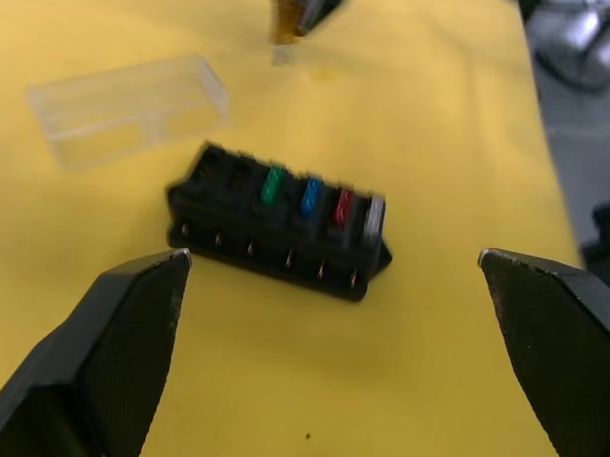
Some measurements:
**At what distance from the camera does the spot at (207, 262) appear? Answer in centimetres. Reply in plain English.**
The distance between the lens and the spot at (207, 262) is 17.7 centimetres.

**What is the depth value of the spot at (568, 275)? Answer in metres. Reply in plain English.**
The depth of the spot at (568, 275) is 0.074 metres.

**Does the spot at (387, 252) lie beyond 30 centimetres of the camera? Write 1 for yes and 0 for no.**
0

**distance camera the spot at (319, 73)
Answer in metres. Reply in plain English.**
Relative to the camera, the spot at (319, 73) sits at a depth of 0.271 metres.

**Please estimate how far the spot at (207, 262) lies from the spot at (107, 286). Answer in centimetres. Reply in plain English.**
The estimated distance from the spot at (107, 286) to the spot at (207, 262) is 10.8 centimetres.

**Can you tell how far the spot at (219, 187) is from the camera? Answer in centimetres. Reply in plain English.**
The spot at (219, 187) sits 16.3 centimetres from the camera.

